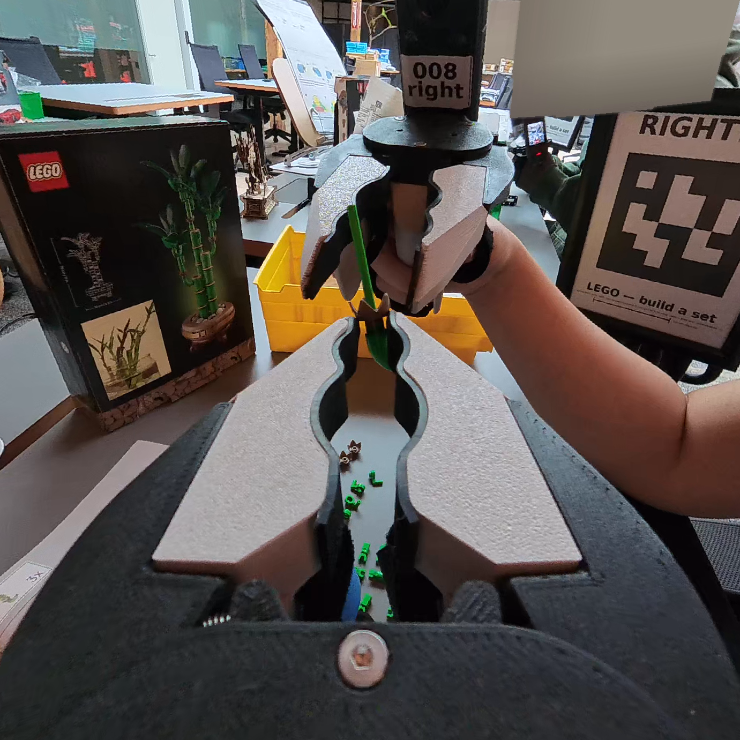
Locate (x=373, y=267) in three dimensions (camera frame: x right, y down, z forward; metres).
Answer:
(0.003, -0.063, 0.260)

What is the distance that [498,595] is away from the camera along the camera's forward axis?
62 millimetres

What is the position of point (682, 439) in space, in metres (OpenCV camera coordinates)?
(0.249, 0.054, 0.341)

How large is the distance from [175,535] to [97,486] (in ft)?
1.237

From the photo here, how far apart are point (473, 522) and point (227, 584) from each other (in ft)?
0.126

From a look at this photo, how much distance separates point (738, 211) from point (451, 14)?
462 millimetres

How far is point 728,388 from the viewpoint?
0.334m

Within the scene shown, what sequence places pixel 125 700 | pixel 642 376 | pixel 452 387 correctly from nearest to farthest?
pixel 125 700, pixel 452 387, pixel 642 376

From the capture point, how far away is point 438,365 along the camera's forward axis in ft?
0.351

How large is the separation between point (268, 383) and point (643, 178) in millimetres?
600

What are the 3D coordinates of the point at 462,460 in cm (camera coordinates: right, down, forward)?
(1.7, 1.7, 8.1)

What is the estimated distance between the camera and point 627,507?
0.236ft

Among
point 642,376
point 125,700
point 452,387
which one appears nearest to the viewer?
point 125,700

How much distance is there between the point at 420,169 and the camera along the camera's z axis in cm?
22.8

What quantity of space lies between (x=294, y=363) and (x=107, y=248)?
0.337m

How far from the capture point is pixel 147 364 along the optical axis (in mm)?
431

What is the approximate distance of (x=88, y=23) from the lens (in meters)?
4.378

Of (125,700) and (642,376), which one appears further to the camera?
(642,376)

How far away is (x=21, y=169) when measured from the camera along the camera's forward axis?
0.295 meters

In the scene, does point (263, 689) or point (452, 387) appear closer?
point (263, 689)

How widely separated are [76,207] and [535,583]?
0.398 metres

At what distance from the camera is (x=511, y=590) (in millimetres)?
62
